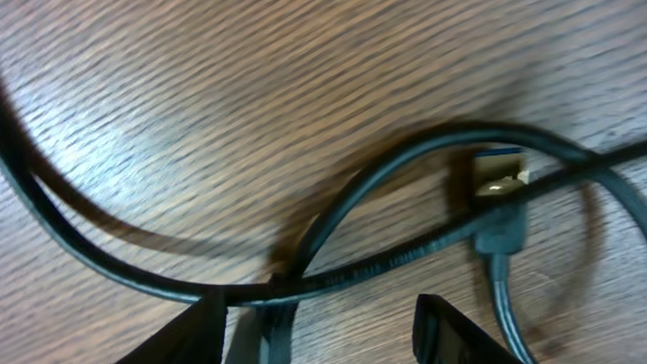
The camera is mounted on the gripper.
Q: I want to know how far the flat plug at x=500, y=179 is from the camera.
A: 101mm
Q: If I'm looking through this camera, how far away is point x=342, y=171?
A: 105mm
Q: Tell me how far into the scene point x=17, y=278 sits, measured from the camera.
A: 117mm
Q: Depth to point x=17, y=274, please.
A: 117mm
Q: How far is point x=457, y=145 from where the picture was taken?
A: 103mm
